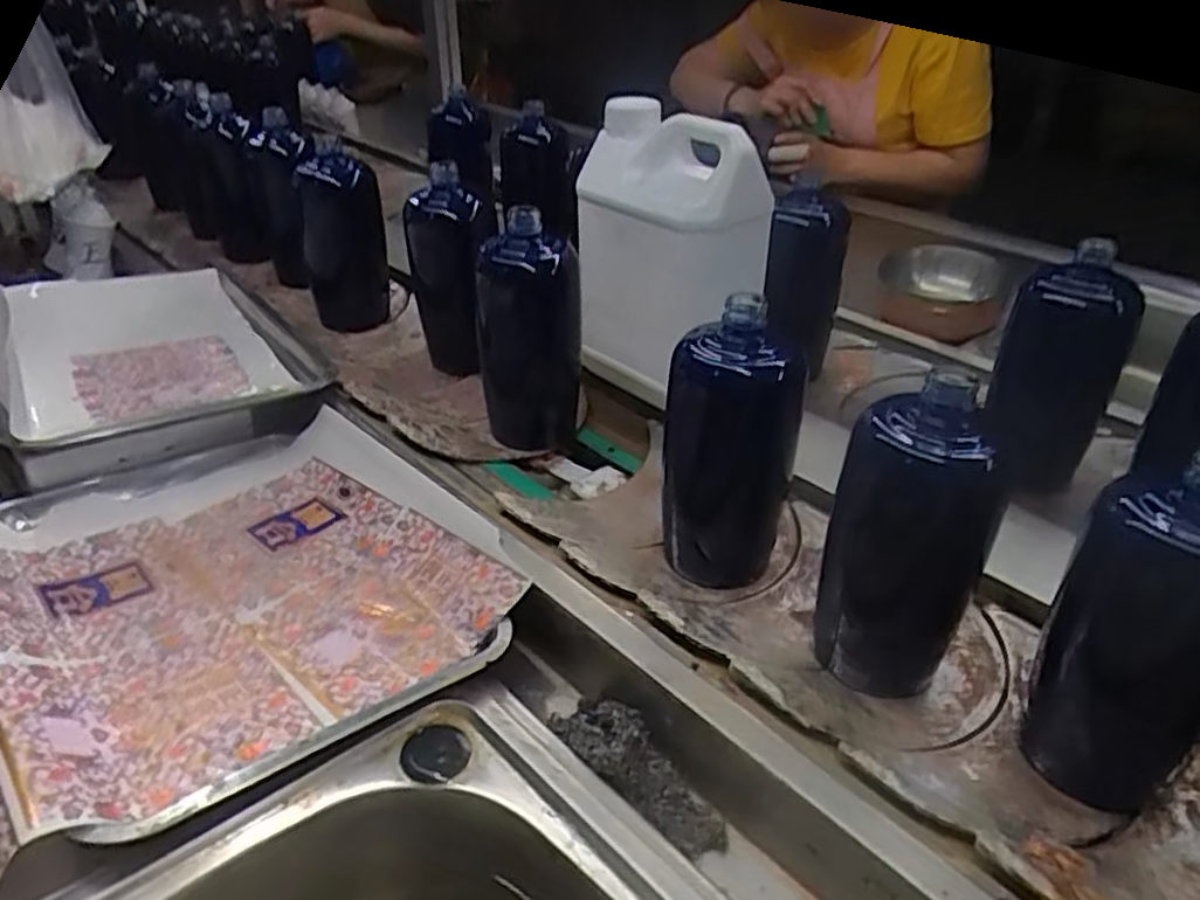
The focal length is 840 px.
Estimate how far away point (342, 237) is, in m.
0.847
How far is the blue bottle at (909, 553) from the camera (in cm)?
47.8
